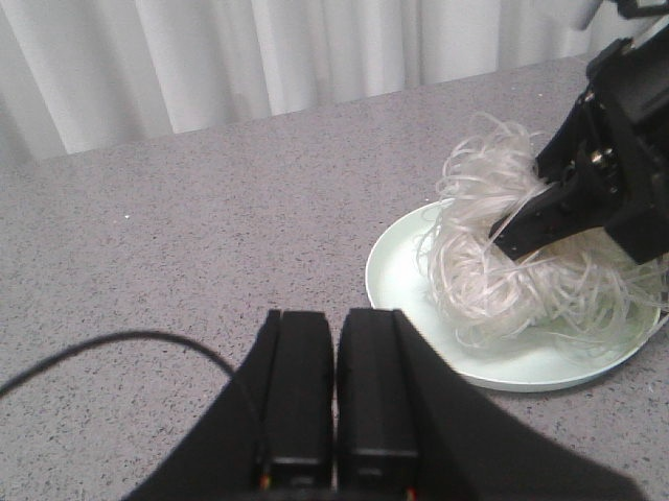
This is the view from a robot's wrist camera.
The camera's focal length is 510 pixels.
which is deeper the point at [613, 119] or the point at [452, 430] Answer: The point at [613, 119].
What depth does the camera see the point at [537, 381] at? Answer: 27.3 centimeters.
Looking at this photo, what's the depth of the point at [338, 212]? Answer: 46.1 centimeters.
